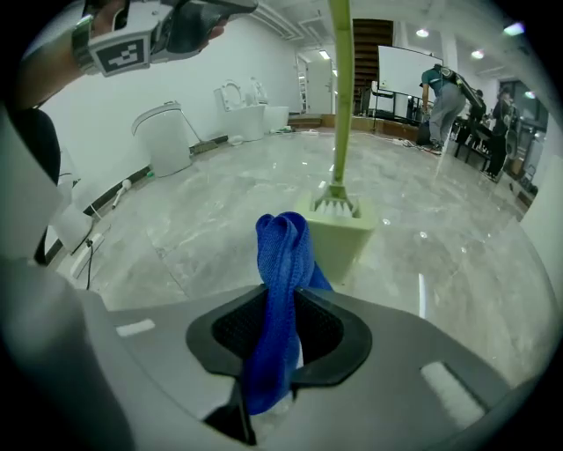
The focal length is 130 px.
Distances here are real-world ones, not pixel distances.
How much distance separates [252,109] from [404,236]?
1.639 m

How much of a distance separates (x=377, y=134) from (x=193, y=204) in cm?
271.0

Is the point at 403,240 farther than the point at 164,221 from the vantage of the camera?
No

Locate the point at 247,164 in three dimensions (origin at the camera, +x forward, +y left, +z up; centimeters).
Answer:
(66.2, 18.0, 29.5)

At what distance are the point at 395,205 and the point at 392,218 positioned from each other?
2.56 inches

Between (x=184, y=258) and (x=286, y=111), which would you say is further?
(x=286, y=111)

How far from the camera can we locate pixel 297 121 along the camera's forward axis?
249.8cm

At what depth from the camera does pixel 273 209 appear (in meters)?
0.339

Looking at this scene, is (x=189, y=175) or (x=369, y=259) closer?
(x=369, y=259)

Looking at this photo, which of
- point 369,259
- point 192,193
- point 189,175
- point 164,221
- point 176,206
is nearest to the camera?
point 369,259

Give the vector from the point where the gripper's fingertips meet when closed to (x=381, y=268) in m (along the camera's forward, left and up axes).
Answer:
(0.081, -0.176, -0.029)

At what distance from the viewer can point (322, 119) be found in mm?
2433

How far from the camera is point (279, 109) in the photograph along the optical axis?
64.62 inches

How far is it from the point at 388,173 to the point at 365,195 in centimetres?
27.2

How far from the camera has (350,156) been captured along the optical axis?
0.653m

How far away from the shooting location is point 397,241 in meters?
0.220

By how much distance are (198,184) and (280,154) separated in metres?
0.487

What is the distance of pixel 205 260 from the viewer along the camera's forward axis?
0.235 metres

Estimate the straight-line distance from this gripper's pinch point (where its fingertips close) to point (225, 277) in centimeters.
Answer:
14.2

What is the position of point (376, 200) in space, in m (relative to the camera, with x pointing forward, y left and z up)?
(0.328, -0.267, 0.056)

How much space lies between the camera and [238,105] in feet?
4.301

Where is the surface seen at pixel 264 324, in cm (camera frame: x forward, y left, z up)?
(8.6, 1.3, -8.0)

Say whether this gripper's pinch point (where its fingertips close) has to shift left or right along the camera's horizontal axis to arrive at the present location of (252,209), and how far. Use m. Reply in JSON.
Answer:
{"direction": "left", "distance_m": 0.070}

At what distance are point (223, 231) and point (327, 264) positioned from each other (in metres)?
0.242

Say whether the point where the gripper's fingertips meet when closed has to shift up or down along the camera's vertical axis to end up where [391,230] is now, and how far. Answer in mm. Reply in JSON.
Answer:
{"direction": "up", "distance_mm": 30}

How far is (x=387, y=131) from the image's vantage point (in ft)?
6.260

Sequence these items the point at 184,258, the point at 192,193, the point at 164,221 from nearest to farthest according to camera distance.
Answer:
the point at 184,258 → the point at 164,221 → the point at 192,193
